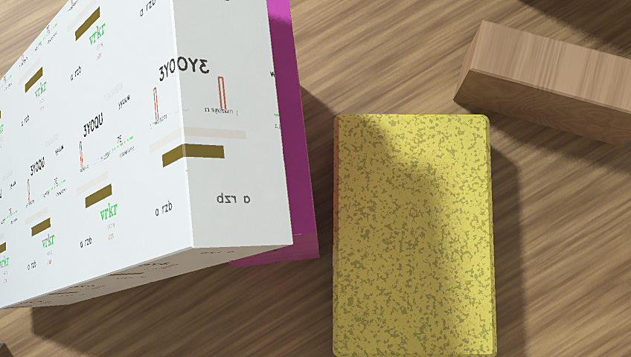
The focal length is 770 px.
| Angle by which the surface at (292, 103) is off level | 0° |
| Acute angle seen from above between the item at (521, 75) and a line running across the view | 16° |
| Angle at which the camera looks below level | 79° |
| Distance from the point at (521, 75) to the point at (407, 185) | 6.1 cm |
